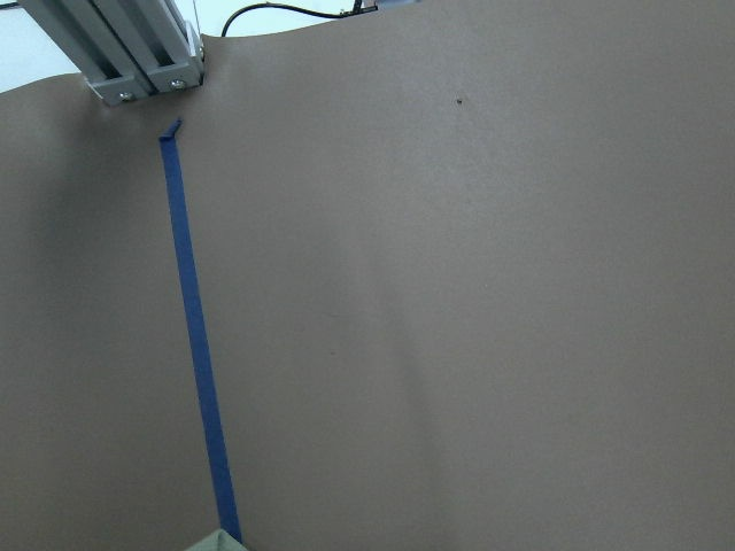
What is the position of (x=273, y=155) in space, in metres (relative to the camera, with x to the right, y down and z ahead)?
(-0.060, -0.074, 0.333)

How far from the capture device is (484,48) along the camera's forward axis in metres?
0.35

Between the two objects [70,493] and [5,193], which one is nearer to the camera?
[70,493]

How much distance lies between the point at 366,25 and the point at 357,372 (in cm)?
22.8

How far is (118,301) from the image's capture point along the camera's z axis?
0.31m

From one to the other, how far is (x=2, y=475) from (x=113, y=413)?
0.07m

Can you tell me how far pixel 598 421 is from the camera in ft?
0.95

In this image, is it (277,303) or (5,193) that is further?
(5,193)

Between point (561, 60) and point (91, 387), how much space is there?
35.1 cm

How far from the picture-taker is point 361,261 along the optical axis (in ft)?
1.03

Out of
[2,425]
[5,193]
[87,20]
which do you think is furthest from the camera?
[5,193]

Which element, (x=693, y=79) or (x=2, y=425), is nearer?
(x=2, y=425)

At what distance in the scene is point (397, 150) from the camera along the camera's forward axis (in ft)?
1.09

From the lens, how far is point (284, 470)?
11.39 inches

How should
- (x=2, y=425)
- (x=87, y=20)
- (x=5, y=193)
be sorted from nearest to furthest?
(x=87, y=20) → (x=2, y=425) → (x=5, y=193)

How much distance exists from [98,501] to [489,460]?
21.4 centimetres

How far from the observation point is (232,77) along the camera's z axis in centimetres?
34.6

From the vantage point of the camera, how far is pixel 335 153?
33.3 cm

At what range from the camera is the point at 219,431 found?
11.61 inches

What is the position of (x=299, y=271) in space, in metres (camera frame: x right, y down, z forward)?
(-0.041, -0.001, 0.315)

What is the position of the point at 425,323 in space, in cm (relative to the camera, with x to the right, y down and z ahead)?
(3.3, 2.8, 30.6)

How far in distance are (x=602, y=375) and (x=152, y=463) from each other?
0.25 m

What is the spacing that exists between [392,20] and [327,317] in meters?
0.20
